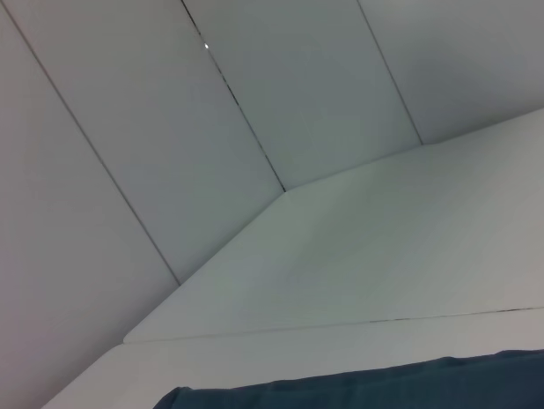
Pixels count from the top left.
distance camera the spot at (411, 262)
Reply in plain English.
Looking through the camera, the spot at (411, 262) is about 65.8 centimeters away.
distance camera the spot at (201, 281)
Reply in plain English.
Looking through the camera, the spot at (201, 281) is about 104.2 centimeters away.
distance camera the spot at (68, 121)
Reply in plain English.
Looking through the camera, the spot at (68, 121) is about 100.7 centimeters away.
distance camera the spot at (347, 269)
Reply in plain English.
Looking through the camera, the spot at (347, 269) is about 73.9 centimeters away.
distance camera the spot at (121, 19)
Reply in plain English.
Looking through the camera, the spot at (121, 19) is about 110.2 centimeters away.
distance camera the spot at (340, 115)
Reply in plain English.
Looking through the camera, the spot at (340, 115) is about 117.5 centimeters away.
